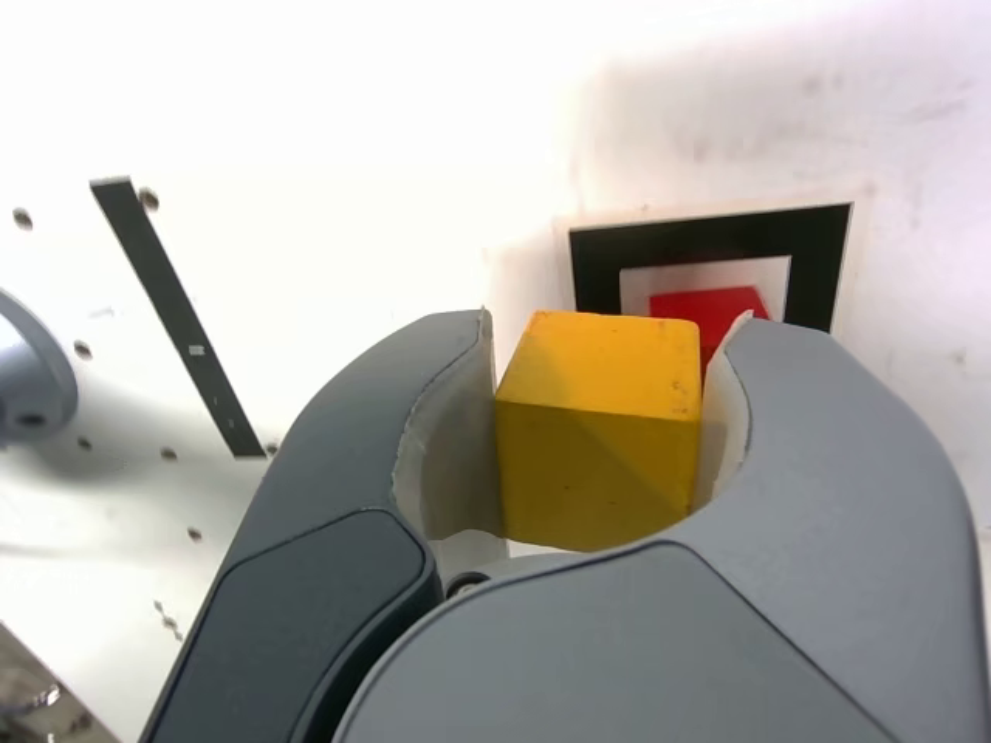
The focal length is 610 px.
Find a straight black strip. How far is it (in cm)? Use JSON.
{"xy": [115, 194], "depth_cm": 24.5}
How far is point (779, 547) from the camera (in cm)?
6.1
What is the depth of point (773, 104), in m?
0.19
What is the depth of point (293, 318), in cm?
26.6
